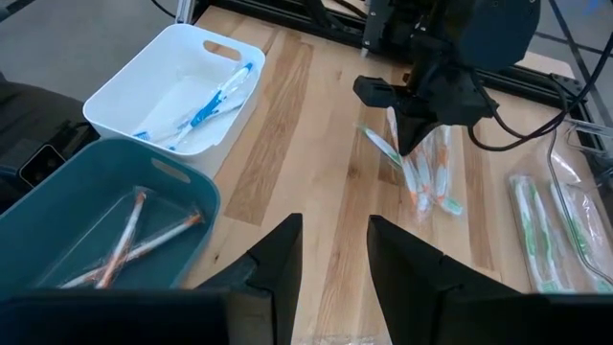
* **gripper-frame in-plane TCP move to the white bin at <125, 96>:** 227 millimeters to the left, 13 millimeters up
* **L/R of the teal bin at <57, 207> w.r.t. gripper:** left
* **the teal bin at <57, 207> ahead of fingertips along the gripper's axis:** 159 millimeters
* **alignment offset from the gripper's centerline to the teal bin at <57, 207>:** 240 millimeters to the left, 73 millimeters down
